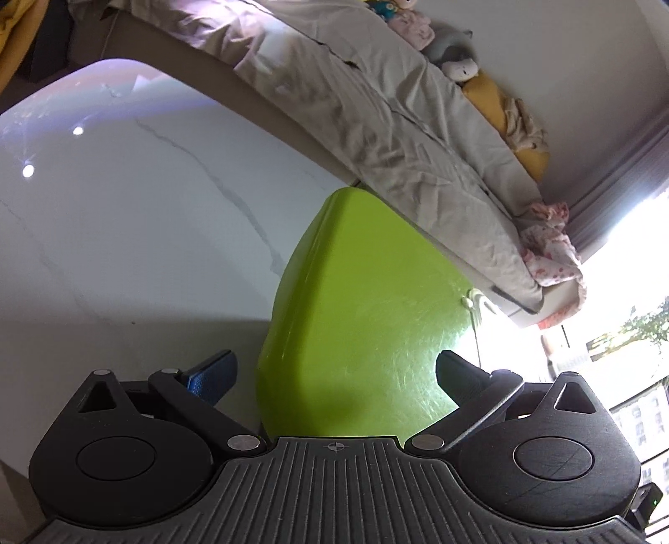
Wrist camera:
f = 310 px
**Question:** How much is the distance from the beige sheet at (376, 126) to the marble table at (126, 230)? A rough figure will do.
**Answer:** 83 cm

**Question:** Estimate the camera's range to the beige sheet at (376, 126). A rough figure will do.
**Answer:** 89 cm

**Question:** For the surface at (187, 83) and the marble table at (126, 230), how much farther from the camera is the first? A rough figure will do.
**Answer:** 48 cm

